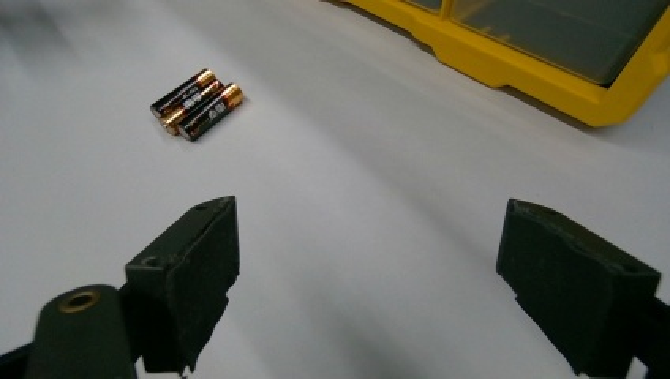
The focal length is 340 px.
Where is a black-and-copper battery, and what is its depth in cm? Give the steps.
Pixel: (201, 119)
Edge pixels: (182, 134), (238, 88)
Apparent span = √((238 - 182)² + (134 - 88)²) = 72 px
Physical span ≈ 4.9 cm
Depth = focal length × physical span / apparent span = 340 × 4.9 / 72 = 23.1 cm
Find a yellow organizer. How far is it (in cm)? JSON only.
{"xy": [577, 51], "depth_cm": 20.5}
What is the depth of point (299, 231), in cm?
18.1
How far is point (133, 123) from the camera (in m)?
0.241
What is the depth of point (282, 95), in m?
0.249
